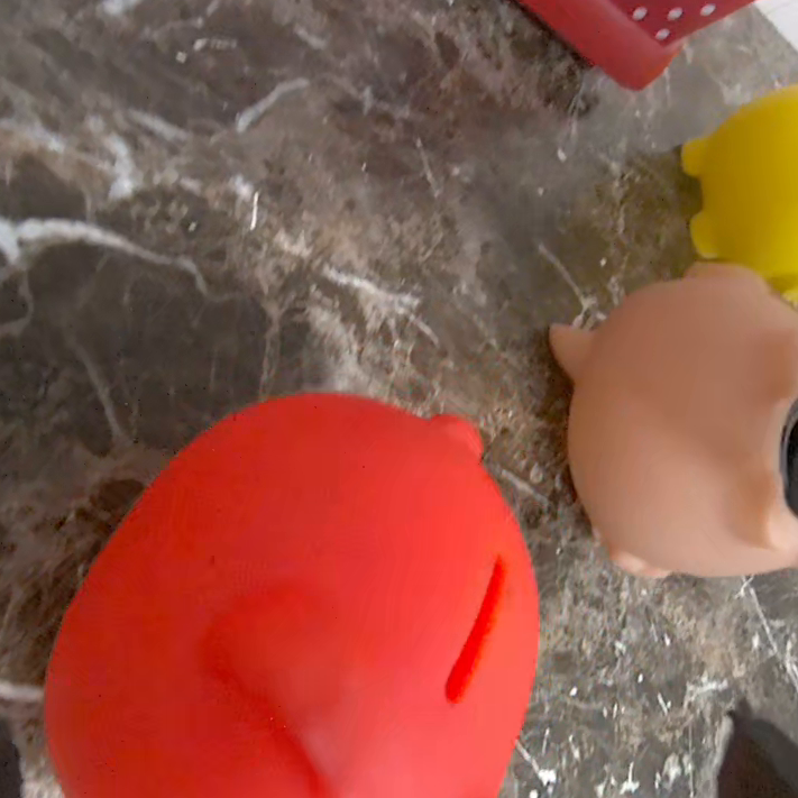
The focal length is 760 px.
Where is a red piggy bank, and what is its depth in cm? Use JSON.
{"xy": [290, 675], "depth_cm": 12.6}
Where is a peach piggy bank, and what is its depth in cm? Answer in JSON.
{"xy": [708, 388], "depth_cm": 28.3}
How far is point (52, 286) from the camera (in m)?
0.212
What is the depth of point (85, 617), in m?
0.151
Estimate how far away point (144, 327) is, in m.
0.228
